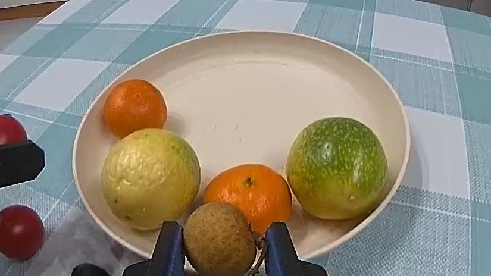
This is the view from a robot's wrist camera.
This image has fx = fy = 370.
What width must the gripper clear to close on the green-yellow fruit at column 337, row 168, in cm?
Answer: That'd be about 4.6 centimeters.
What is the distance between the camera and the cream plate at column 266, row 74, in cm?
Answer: Maybe 26.4 centimeters.
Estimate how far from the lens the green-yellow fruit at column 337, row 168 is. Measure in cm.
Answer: 14.6 centimeters or so.
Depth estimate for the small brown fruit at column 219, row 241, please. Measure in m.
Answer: The camera is 0.106 meters from the small brown fruit at column 219, row 241.
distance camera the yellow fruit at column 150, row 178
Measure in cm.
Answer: I'd say 15.6 centimeters.
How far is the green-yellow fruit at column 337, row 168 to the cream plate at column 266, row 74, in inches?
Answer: Roughly 5.3 inches.
